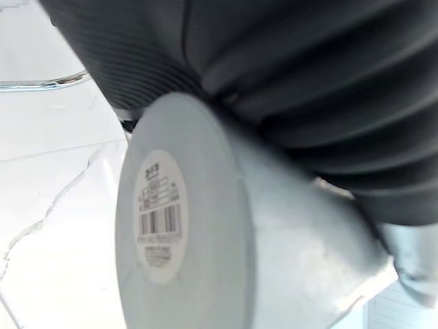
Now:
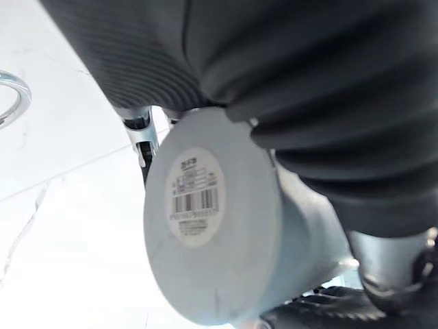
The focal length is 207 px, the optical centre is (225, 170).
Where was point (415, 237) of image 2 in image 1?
out of view
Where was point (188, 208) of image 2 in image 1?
moved
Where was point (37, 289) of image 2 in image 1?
[67, 238]
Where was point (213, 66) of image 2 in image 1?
on the gripper
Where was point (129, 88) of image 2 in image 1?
on the gripper
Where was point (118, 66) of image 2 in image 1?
on the gripper
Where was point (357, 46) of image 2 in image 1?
on the gripper
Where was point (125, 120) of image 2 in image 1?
on the gripper
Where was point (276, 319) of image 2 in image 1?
out of view
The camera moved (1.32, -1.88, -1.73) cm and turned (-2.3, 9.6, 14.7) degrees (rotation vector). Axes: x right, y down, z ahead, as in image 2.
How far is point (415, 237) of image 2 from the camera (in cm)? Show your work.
Match in image 1: out of view, so can't triangulate
Estimated depth ≈ 6.4 cm
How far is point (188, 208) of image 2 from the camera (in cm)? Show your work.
Match in image 1: it moved, so can't triangulate
Estimated depth ≈ 8.3 cm
